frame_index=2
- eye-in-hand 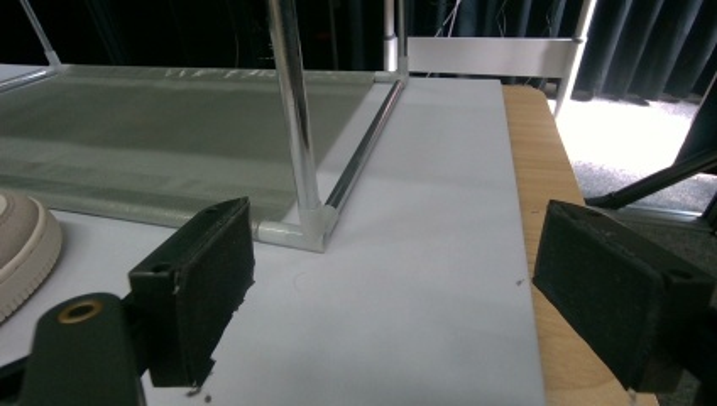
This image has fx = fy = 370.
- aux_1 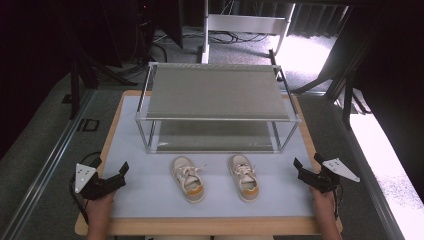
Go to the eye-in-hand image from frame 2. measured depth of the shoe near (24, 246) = 0.18 metres
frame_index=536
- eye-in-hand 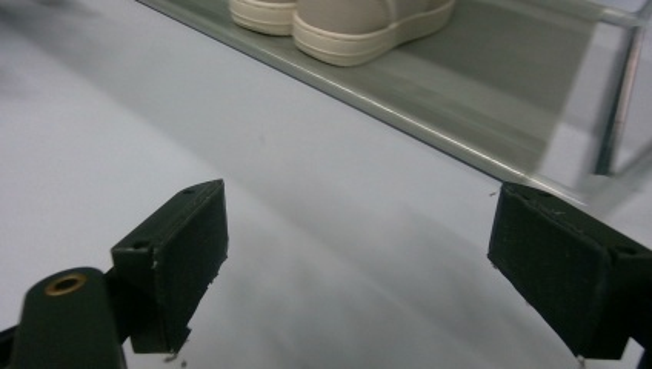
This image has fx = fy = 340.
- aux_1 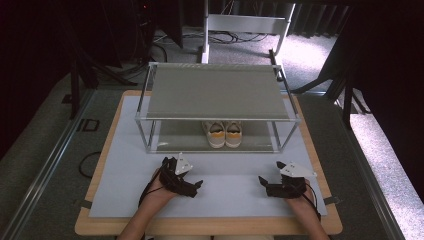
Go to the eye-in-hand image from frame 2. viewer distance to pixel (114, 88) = 0.43 metres
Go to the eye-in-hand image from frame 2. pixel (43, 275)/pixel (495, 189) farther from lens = pixel (495, 189)
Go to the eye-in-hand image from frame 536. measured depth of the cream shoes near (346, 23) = 0.20 metres
